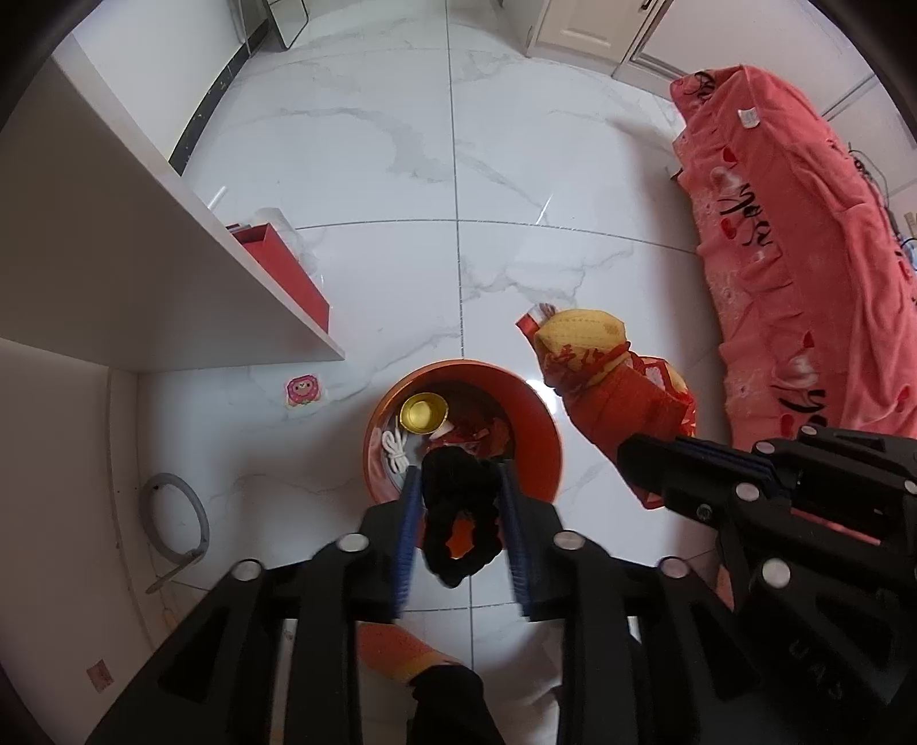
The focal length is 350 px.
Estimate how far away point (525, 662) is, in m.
0.596
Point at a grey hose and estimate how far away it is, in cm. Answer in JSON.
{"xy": [189, 516], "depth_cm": 55.6}
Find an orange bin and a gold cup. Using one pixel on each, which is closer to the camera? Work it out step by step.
Orange bin: pixel (551, 442), depth ≈ 39.9 cm
Gold cup: pixel (422, 414), depth ≈ 58.3 cm
Comparison: 39.9 < 58.3
Closer: orange bin
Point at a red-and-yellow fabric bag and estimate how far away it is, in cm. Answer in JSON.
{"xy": [619, 379], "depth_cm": 10.8}
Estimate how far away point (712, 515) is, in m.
0.069
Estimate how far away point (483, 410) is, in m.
0.595
